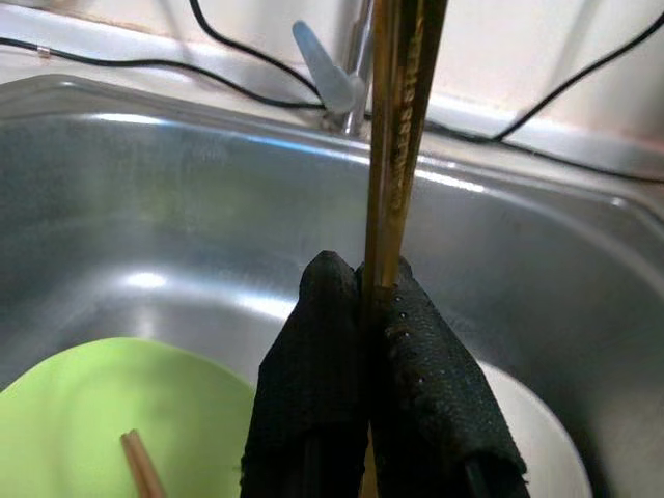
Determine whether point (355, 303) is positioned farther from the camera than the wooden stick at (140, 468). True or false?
False.
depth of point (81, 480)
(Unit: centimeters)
23.8
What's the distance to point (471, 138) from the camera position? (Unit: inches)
15.5
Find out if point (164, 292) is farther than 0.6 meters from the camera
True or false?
False.
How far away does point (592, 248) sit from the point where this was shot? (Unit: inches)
11.6
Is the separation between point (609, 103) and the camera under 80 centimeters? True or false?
True.
